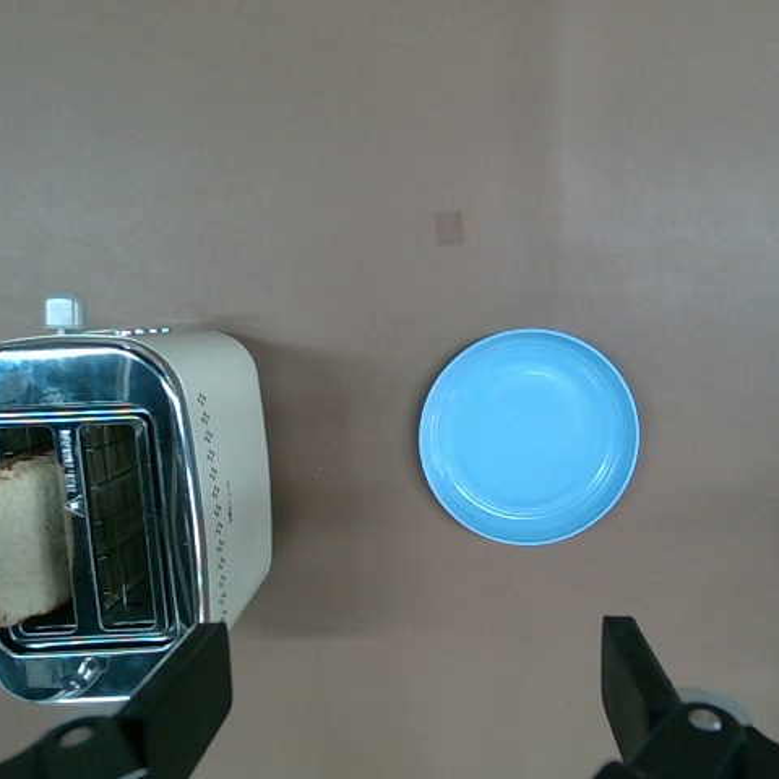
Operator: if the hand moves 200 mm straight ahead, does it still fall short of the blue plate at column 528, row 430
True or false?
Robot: true
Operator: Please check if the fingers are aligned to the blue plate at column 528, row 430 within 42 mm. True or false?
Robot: false
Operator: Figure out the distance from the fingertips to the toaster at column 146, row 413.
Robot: 302 mm
